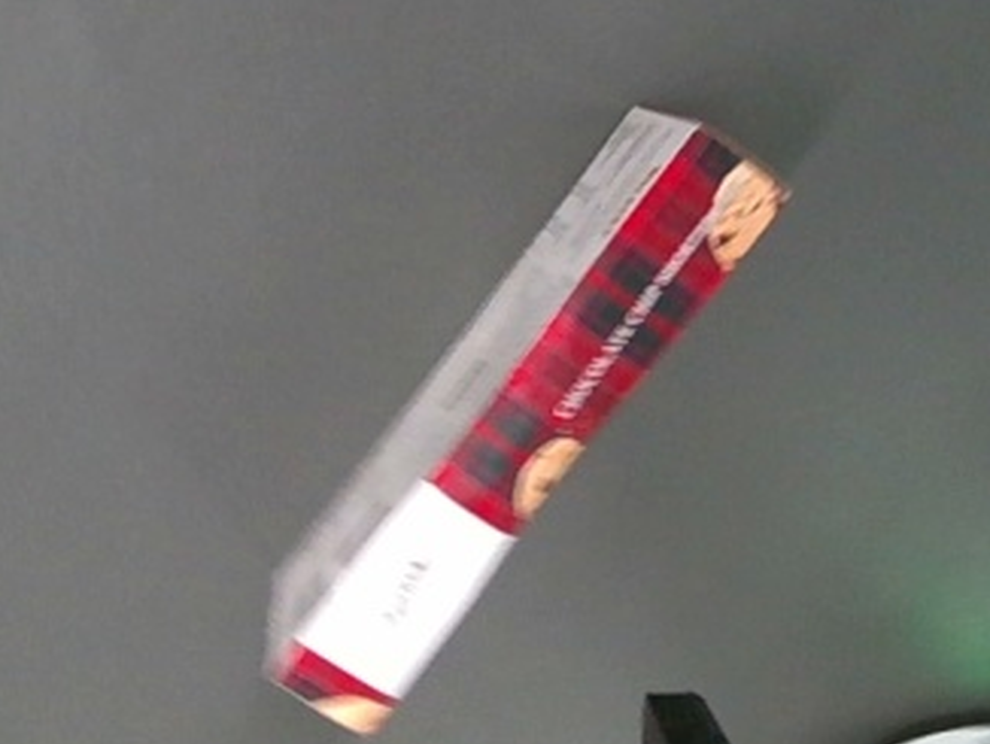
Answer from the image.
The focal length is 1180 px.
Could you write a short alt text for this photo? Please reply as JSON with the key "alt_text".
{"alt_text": "A long red plaid chocolate chip cookie box with a white label, lying diagonally on a plain grey surface"}
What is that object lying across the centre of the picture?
It's a long box with chocolate chip cookies pictured on it.
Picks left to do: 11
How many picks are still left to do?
11 picks
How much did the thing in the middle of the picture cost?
Can't tell from the photo.
how long is the red cookie box @ 532,411 actually, not in the image
about 23.2 cm
How far into the scene is the red cookie box @ 532,411, counting from the camera?
about 37.6 cm
